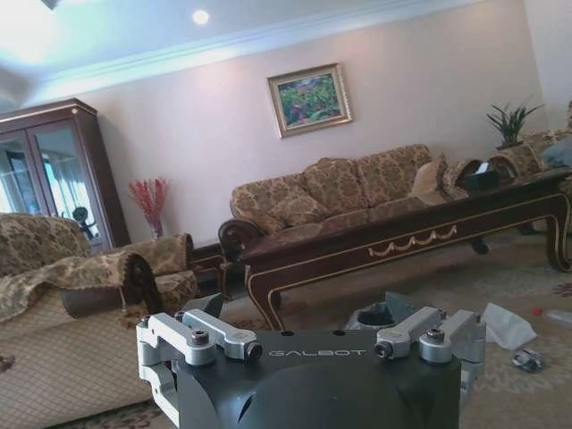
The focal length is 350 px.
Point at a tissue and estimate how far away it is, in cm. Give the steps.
Position in the image: (504, 323)
Opposite edges: (500, 346), (515, 313)
Span in pixels = sqrt((515 - 500)^2 + (346 - 313)^2) = 36 px
Real span ≈ 13.1 cm
Distance = focal length * real span / span in pixels = 350 * 13.1 / 36 = 127.4 cm
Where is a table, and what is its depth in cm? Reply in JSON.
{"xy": [402, 236], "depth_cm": 172.5}
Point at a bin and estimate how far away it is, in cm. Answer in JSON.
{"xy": [374, 316], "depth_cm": 130.2}
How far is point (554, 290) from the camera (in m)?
1.64
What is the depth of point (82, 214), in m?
3.32
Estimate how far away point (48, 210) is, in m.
3.20
